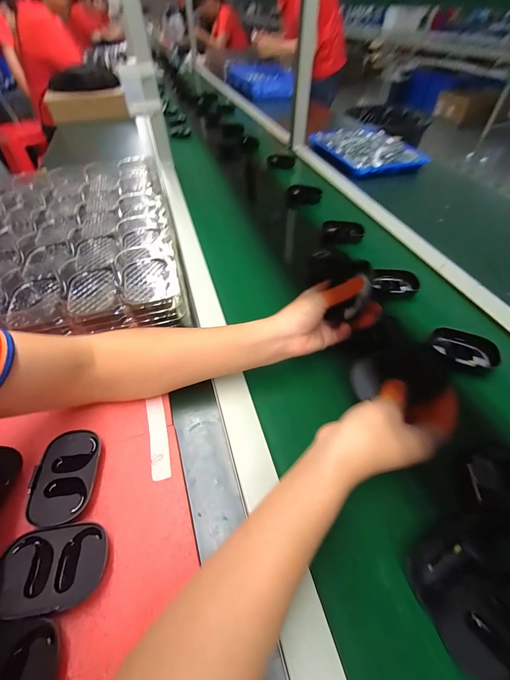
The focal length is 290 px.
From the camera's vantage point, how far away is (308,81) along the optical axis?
32.10 inches

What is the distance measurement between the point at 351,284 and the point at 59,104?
4.874 feet

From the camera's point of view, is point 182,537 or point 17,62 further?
point 17,62

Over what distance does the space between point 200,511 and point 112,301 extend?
0.901 ft

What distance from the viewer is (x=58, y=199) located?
1.924ft

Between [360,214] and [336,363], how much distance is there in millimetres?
485

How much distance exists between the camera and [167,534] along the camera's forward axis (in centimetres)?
26.7

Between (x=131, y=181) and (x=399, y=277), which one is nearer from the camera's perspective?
(x=399, y=277)

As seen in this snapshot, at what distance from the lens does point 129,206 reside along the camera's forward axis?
550 mm

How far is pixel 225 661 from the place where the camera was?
17.1 centimetres

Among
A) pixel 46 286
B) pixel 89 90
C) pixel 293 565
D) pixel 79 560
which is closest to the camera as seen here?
pixel 293 565

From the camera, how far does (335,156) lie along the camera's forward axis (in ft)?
2.80

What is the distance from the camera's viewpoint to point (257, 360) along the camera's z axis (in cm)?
35.0

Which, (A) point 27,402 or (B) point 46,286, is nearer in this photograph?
(A) point 27,402

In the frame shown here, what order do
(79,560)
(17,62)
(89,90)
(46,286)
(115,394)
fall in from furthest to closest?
1. (17,62)
2. (89,90)
3. (46,286)
4. (115,394)
5. (79,560)

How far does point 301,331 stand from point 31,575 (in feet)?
1.11

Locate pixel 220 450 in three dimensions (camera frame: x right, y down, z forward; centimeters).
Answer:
(-3.8, 12.5, 32.4)

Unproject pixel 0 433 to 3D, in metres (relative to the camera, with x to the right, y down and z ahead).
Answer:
(-0.287, 0.106, 0.324)

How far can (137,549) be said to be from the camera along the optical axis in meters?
0.26

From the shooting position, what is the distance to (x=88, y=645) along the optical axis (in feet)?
0.73

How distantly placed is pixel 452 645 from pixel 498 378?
307 mm

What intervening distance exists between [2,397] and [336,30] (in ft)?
7.04

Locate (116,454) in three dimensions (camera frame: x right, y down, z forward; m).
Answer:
(-0.152, 0.126, 0.315)
